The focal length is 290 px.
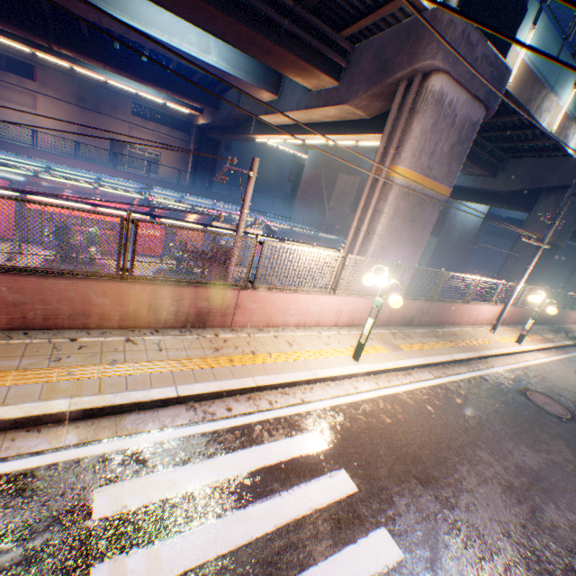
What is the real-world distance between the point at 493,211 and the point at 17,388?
38910 mm

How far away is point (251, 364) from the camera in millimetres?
5801

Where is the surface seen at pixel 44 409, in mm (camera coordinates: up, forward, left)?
(-1562, 3689, 3119)

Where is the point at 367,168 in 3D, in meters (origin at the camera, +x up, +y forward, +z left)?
(9.81, 23.69, -6.55)

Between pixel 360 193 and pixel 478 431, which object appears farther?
pixel 360 193

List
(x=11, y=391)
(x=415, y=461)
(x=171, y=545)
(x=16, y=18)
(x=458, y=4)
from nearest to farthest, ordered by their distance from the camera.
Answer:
(x=171, y=545)
(x=11, y=391)
(x=415, y=461)
(x=458, y=4)
(x=16, y=18)

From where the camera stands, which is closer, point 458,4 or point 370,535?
point 370,535

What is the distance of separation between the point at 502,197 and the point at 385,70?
15.5 meters

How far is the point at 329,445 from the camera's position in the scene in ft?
15.4

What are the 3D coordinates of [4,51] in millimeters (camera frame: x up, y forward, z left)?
(25648, 31266, 30826)

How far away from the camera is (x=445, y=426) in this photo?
604 cm

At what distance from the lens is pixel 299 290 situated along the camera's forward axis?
24.2ft

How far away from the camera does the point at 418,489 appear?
440 cm

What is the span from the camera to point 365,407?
19.4ft

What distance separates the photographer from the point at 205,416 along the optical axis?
4551 millimetres

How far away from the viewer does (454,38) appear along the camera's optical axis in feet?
27.2

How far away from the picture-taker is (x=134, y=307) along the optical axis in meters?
5.59

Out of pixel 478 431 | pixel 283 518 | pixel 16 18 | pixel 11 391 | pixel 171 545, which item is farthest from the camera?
pixel 16 18

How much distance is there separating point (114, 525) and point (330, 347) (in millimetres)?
5382

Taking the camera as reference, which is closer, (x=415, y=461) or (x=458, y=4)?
(x=415, y=461)

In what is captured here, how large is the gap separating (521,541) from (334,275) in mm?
5759

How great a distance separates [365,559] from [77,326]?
18.5ft

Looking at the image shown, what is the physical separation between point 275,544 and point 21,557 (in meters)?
2.37
